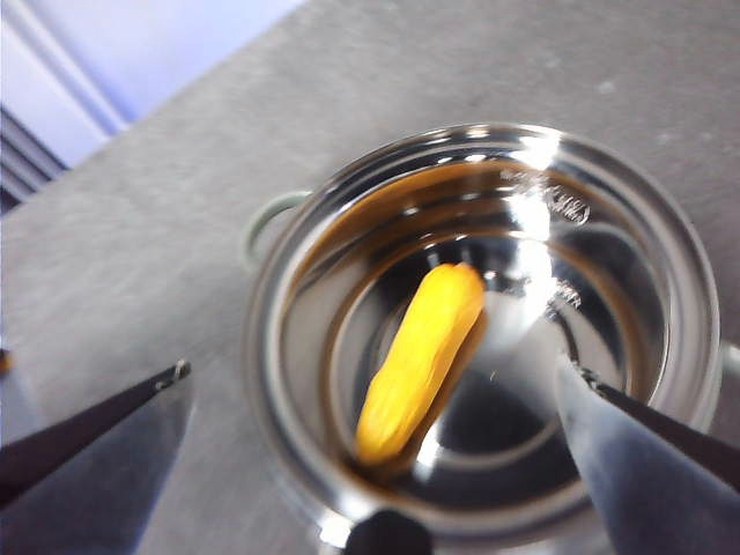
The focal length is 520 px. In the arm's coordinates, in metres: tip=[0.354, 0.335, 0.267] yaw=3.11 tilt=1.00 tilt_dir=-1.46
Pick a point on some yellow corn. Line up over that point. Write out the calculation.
Yellow corn: at (417, 360)
Going straight down, the gripper lands at: (440, 501)
Error right in the image ≈ -0.011 m
Error up in the image ≈ 0.080 m
Image right, in the arm's axes = (cos(yaw), sin(yaw)) = (cos(3.11), sin(3.11)) = (-1.000, 0.032)
Image up, in the arm's axes = (-sin(yaw), cos(yaw)) = (-0.032, -1.000)
Move = error right × image right + error up × image up = -0.011 × (-1.000, 0.032) + 0.080 × (-0.032, -1.000) = (0.008, -0.080) m
New position = tip + move = (0.354, 0.335) + (0.008, -0.080) = (0.362, 0.255) m
Length of the move = √(0.008² + (-0.080)²) = 0.080 m
Lined up before moving (within 0.02 m)? 0.080 ≥ 0.02, so no
